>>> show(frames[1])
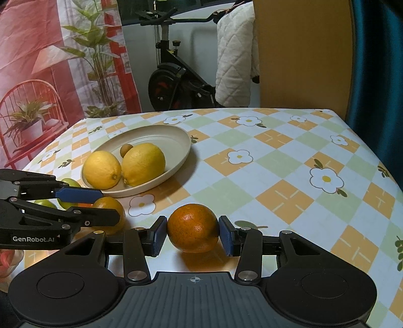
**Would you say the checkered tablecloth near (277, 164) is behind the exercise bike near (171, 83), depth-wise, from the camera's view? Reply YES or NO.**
NO

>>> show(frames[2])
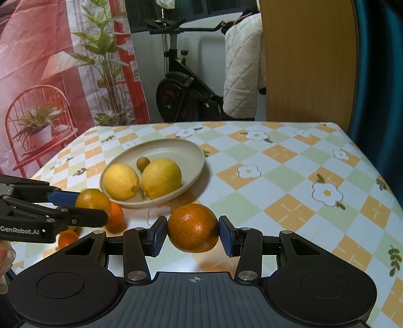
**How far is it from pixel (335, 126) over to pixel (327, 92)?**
0.106m

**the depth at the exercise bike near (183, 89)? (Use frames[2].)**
1.195m

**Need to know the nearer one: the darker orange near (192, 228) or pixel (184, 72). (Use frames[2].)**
the darker orange near (192, 228)

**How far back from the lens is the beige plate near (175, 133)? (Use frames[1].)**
0.341m

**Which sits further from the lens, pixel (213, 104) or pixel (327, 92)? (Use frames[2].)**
pixel (213, 104)

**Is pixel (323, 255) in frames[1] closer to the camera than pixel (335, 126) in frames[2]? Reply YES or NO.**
YES

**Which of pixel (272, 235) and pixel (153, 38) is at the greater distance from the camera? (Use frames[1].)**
pixel (153, 38)

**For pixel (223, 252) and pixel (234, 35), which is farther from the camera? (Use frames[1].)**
pixel (234, 35)

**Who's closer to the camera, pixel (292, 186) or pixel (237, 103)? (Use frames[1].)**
pixel (292, 186)

